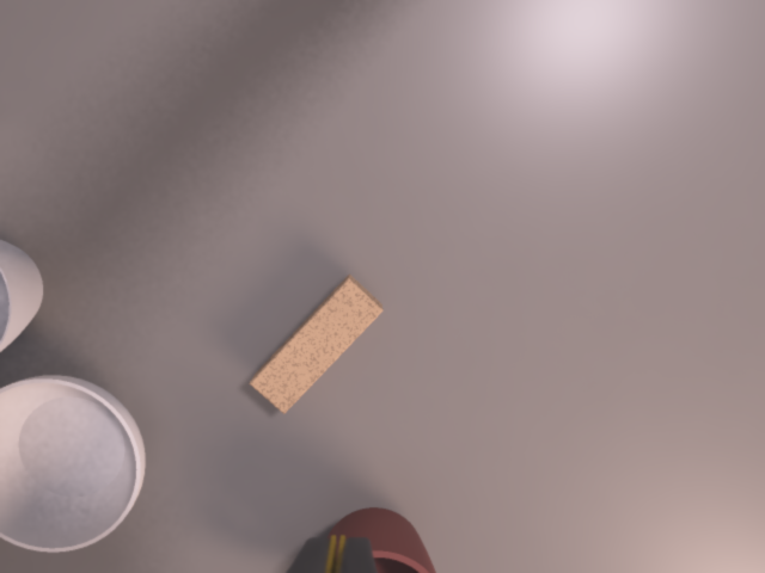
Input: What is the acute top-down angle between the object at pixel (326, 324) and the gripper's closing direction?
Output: 46 degrees
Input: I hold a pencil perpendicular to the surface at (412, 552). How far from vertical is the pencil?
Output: 86 degrees
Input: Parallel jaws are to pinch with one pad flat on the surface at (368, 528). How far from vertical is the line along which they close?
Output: 83 degrees
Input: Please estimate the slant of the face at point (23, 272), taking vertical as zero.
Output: 12 degrees
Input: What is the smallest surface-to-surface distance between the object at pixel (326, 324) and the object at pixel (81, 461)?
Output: 0.072 meters
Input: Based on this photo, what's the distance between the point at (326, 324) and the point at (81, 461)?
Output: 0.182 meters
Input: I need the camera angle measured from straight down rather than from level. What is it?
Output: 8 degrees
